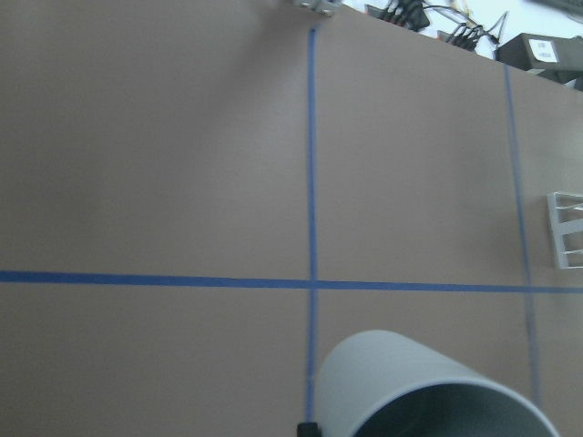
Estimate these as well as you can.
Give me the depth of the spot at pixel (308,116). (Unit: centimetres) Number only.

58.5

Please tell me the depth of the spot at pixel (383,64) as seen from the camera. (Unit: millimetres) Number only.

697

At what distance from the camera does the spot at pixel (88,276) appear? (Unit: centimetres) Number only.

39.3

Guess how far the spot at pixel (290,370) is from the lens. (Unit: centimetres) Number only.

49.7

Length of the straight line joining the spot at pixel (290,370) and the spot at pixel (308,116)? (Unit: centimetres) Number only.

33.3

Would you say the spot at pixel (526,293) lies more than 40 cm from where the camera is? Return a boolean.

True

